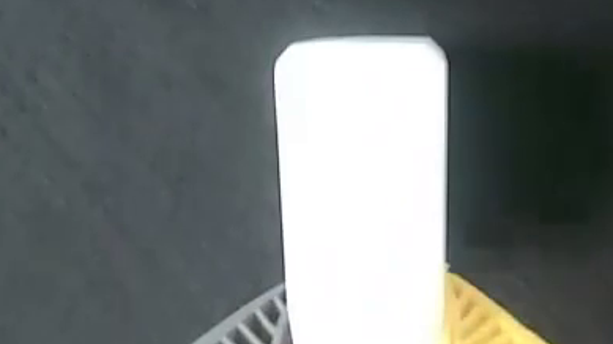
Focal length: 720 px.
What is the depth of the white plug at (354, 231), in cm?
9.8
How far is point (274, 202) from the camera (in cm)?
13.9
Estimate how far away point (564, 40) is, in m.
0.123
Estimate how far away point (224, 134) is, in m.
0.138
